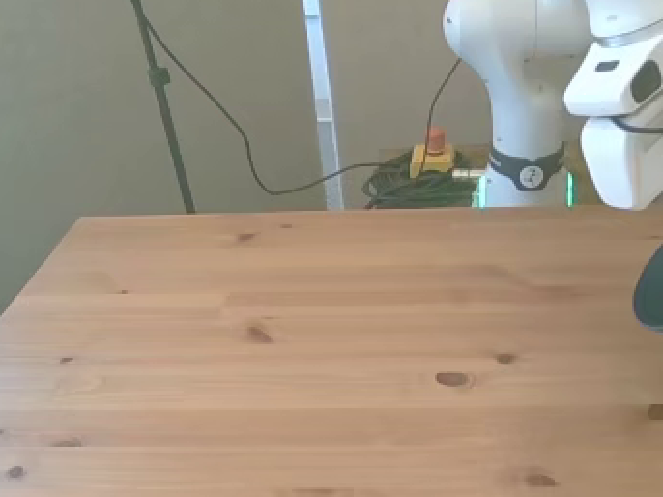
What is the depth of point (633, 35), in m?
0.565
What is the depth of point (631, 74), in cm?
55.6
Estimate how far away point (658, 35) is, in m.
0.560
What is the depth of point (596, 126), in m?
0.586
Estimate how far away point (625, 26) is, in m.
0.564
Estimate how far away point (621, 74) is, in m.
0.562
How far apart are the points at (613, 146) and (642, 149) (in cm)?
3.3
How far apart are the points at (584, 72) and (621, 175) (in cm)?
8.7
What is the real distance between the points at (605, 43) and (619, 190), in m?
0.113
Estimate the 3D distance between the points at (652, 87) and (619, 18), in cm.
5.7
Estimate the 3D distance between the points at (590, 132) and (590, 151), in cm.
1.5
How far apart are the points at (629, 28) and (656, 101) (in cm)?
5.8
